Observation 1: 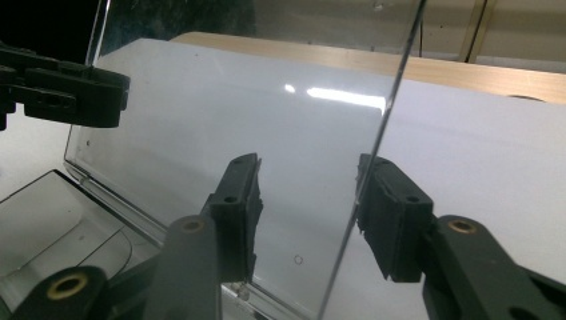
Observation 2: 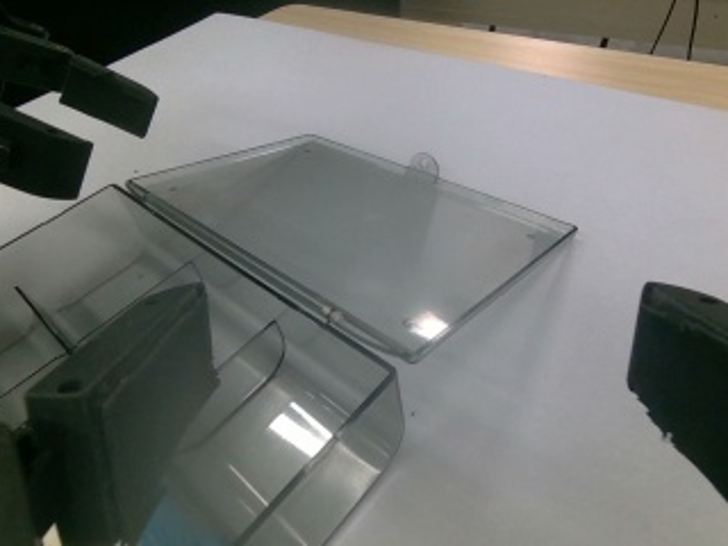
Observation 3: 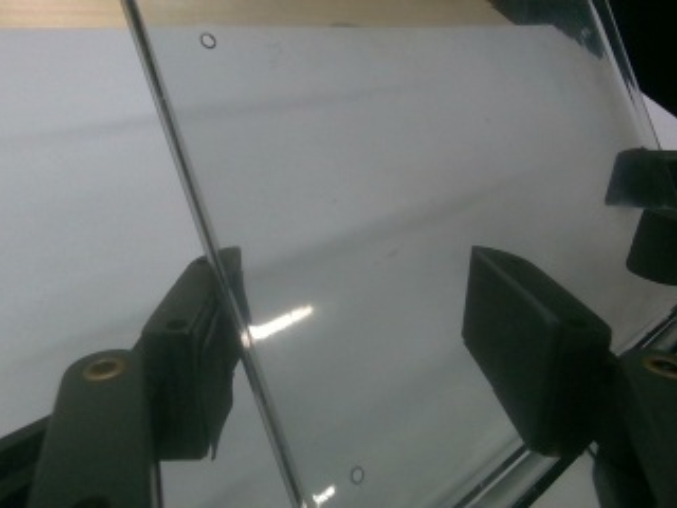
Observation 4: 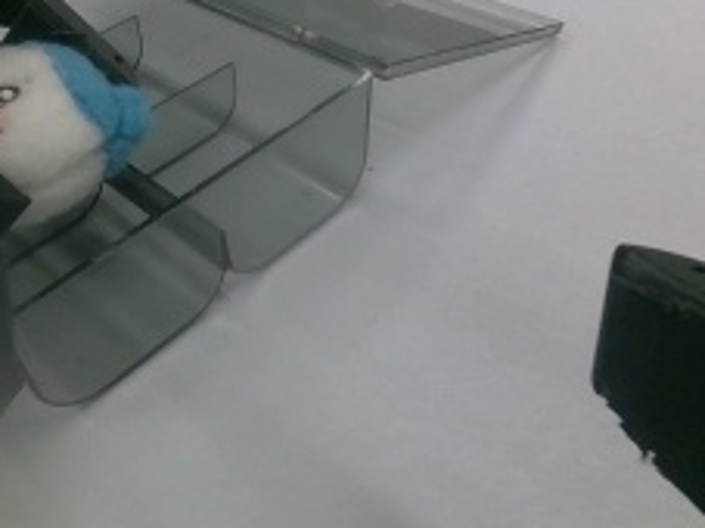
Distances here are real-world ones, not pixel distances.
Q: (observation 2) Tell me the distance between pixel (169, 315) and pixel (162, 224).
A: That's roughly 15 centimetres.
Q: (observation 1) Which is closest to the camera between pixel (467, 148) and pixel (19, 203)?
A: It's pixel (19, 203).
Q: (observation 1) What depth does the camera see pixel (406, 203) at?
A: Somewhere near 6 centimetres.
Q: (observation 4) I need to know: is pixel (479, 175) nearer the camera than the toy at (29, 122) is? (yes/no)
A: No
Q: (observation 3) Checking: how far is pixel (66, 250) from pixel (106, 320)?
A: Estimated: 3 centimetres.
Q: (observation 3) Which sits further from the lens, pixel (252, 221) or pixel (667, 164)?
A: Looks like pixel (667, 164).
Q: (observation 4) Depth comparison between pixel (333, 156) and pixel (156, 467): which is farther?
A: Pixel (333, 156) is more distant.
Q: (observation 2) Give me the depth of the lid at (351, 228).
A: Roughly 25 centimetres.
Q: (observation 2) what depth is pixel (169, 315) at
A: Maybe 8 centimetres.
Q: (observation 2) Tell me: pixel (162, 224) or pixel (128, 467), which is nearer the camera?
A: That's pixel (128, 467).
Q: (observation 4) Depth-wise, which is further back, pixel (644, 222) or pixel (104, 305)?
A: Pixel (644, 222) is more distant.
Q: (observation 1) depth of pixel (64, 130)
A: 30 centimetres or so.
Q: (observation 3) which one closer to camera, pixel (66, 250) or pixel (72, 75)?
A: Pixel (66, 250) is closer to the camera.
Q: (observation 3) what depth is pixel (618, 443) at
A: About 7 centimetres from the camera.
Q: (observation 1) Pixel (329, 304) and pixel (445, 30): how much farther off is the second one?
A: 103 centimetres.
